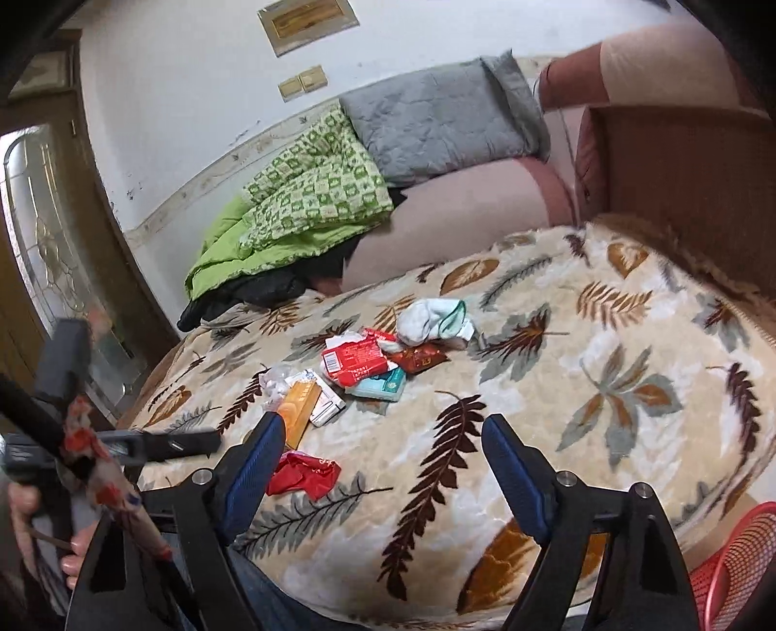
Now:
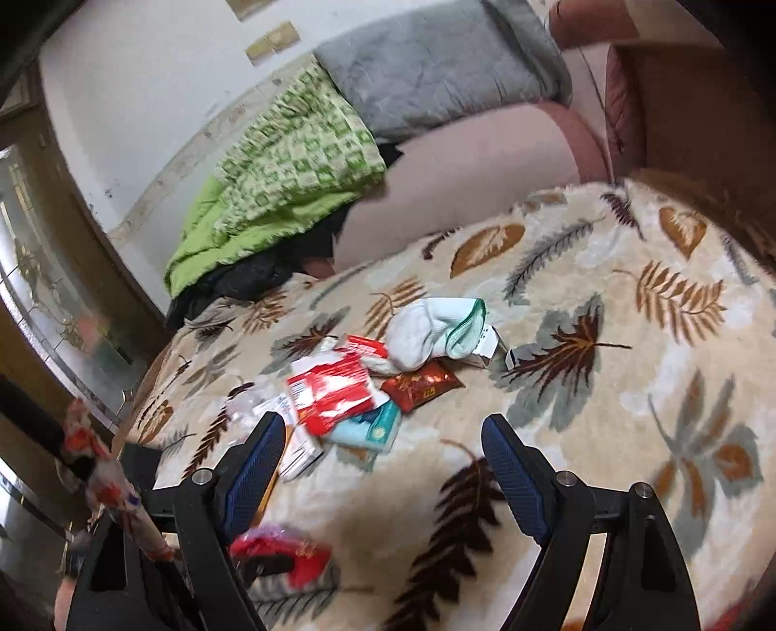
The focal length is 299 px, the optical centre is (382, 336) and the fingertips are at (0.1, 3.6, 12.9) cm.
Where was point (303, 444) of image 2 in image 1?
[331, 398]
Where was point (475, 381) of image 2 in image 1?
[458, 357]
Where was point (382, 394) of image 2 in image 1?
[392, 363]
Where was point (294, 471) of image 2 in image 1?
[323, 417]
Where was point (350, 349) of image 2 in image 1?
[369, 333]
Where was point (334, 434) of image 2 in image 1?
[357, 388]
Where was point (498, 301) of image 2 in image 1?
[475, 309]
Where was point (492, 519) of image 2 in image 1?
[474, 432]
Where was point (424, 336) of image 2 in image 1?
[424, 322]
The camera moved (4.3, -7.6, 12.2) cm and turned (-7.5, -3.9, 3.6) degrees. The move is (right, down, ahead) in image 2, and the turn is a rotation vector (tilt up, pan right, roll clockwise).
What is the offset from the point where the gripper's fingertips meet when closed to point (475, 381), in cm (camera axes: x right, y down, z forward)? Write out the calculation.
Match in image 1: (458, 357)
Lens distortion: small
With the camera's turn undone = (458, 357) rotated by (7.5, 3.9, -3.6) degrees = (480, 312)
Parallax in y = 312 - 381 = -69 px
Pixels from centre = 312 - 336 = -24 px
Depth = (focal length × move down - pixels from centre × move ahead) / parallax = (299 × (-7.6) - (-24) × 12.2) / (-69) = (-2272.4 - (-292.8)) / (-69) = -1979.6 / (-69) = 28.7 cm
Right of the camera ≈ 9.3 cm
Down from the camera ≈ 4.5 cm
Offset = (right, down, depth) - fingertips = (9.3, 4.5, 28.7) - (0.1, 3.6, 12.9) = (9.2, 0.9, 15.8) cm
If I closed now, would that point be between the fingertips? no
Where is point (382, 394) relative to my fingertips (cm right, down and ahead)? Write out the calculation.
Match in image 1: (392, 363)
Lens distortion: small
With the camera's turn undone = (392, 363) rotated by (7.5, 3.9, -3.6) degrees = (413, 323)
Parallax in y = 323 - 394 = -71 px
Pixels from centre = 323 - 336 = -13 px
Depth = (focal length × move down - pixels from centre × move ahead) / parallax = (299 × (-7.6) - (-13) × 12.2) / (-71) = (-2272.4 - (-158.6)) / (-71) = -2113.8 / (-71) = 29.8 cm
Right of the camera = (x - centre x) × depth / focal length = (382 - 382) × 29.8 / 299 = 0.0 cm
Down from the camera = (y - centre y) × depth / focal length = (394 - 336) × 29.8 / 299 = 5.8 cm
Offset = (right, down, depth) - fingertips = (0.0, 5.8, 29.8) - (0.1, 3.6, 12.9) = (-0.1, 2.2, 16.9) cm
If I closed now, would that point be between the fingertips? no
